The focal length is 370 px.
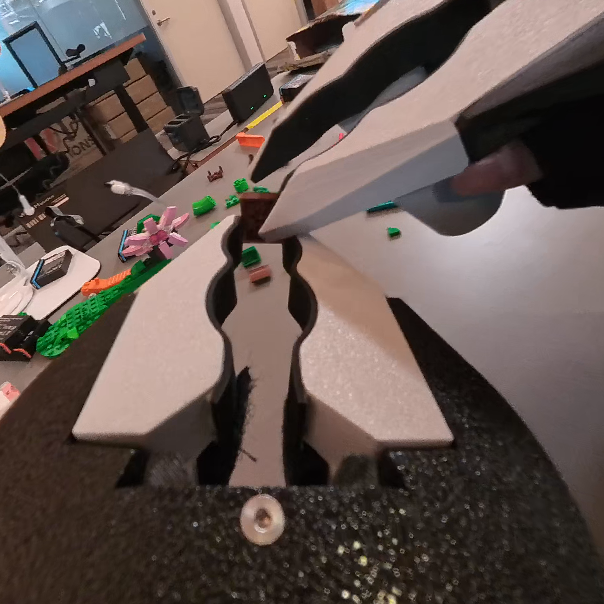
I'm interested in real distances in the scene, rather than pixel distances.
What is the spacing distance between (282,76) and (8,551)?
2.883ft

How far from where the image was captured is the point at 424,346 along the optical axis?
3.42 inches

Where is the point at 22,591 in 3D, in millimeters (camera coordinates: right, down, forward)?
(-33, 33, 44)

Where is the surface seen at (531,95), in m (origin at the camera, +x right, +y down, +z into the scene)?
(0.046, -0.043, 0.079)

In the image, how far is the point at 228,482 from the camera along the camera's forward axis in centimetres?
19.1

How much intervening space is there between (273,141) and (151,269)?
9.63 inches

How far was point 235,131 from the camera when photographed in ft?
1.971

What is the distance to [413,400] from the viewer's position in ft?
0.248

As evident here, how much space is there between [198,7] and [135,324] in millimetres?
4930

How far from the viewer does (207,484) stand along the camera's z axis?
0.630ft

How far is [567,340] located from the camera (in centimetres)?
19.1

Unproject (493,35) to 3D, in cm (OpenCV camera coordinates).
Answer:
(4.5, -6.4, 8.9)

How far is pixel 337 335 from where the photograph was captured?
3.41 inches

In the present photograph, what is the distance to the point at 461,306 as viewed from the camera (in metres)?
0.221

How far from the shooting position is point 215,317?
0.096 m
